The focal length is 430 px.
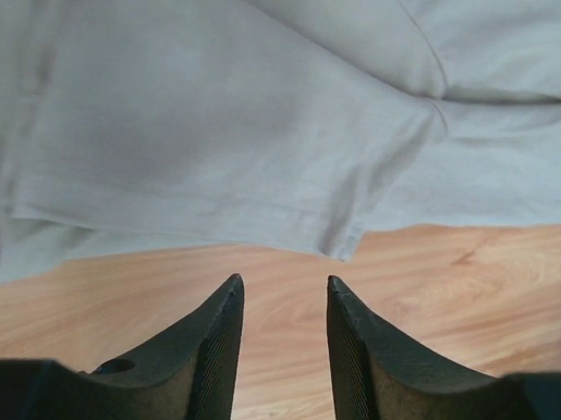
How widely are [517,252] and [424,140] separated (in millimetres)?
185

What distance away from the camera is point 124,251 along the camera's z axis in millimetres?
216

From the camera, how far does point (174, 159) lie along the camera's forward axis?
0.195m

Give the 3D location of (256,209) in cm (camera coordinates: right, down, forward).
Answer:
(-1.3, 0.0, 22.8)

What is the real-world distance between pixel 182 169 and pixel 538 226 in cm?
31.4

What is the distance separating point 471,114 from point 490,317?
21.8cm

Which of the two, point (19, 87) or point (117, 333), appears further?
point (117, 333)

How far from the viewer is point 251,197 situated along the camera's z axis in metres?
0.223

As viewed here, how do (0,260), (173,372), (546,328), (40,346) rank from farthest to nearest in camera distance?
(546,328), (40,346), (0,260), (173,372)

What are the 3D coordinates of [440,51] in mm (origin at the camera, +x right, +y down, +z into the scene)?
(90, -89, 240)

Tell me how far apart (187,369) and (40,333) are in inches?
7.51

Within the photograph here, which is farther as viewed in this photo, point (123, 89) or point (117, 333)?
point (117, 333)

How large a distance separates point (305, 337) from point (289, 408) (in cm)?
7.1

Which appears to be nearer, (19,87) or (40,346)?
(19,87)

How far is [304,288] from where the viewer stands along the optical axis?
0.923 feet

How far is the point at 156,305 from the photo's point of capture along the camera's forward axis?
0.242 meters

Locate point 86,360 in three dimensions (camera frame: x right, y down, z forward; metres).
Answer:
(-0.111, 0.086, 0.239)

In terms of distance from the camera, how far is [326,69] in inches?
8.24

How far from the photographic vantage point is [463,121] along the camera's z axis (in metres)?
0.259

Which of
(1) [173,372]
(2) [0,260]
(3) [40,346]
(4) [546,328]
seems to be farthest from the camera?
(4) [546,328]

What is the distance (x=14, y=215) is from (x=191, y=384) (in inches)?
5.49

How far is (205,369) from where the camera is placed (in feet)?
0.249

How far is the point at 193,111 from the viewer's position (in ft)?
0.642
